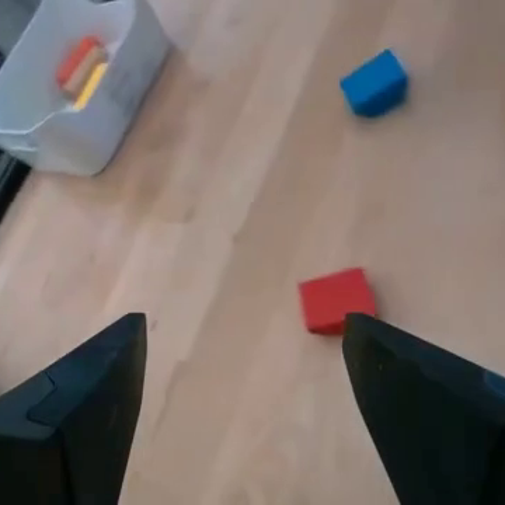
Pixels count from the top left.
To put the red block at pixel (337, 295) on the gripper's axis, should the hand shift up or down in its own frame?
down
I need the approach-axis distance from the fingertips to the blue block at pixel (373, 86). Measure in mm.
approximately 224 mm
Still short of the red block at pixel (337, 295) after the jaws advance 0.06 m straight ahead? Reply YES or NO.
YES
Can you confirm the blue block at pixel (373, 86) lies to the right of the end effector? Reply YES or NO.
YES
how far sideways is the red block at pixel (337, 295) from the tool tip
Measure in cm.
right 7 cm
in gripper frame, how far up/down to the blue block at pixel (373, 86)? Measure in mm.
up 59 mm
